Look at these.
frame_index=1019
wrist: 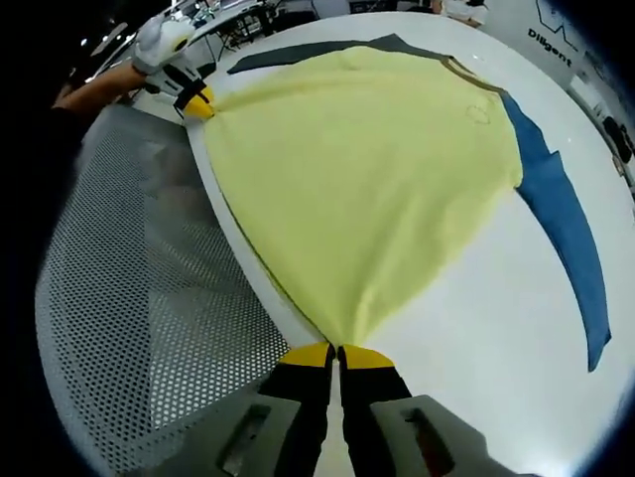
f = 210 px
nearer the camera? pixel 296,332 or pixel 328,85 pixel 296,332
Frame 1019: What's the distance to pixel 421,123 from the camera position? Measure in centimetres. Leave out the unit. 17.0
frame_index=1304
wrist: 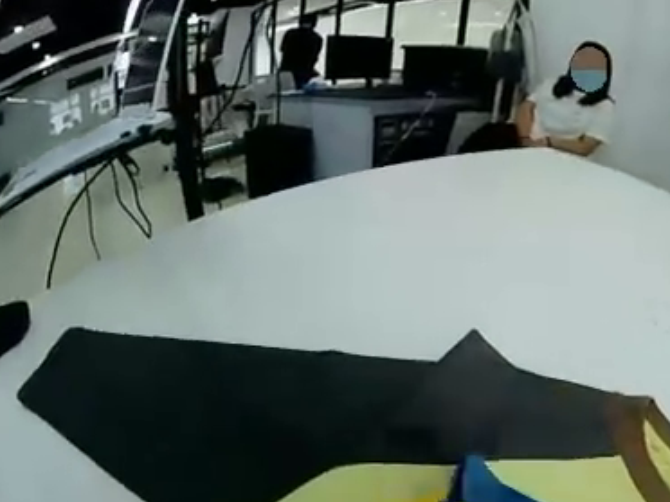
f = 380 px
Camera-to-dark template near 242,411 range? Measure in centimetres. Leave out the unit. 19.1
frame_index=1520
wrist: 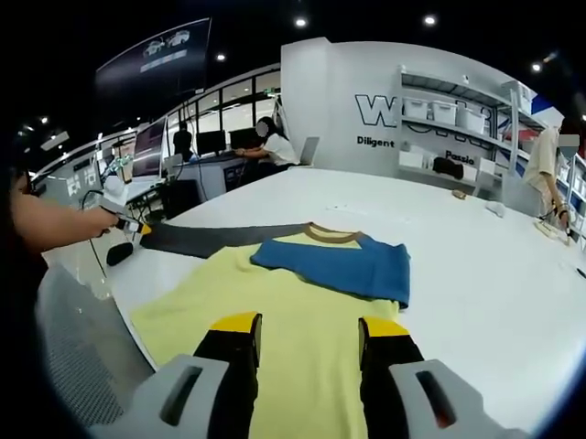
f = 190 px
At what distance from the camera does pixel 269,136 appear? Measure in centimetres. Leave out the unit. 201.5
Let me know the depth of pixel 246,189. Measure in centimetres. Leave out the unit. 80.4
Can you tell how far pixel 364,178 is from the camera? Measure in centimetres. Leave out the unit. 95.9
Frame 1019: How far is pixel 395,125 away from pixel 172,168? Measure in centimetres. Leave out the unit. 28.8
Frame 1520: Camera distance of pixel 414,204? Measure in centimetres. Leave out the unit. 62.5
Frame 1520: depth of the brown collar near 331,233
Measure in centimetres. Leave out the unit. 43.8
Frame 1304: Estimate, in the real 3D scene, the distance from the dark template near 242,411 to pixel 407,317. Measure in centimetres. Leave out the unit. 12.6
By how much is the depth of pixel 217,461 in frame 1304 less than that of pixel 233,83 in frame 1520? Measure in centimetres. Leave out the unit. 301.2
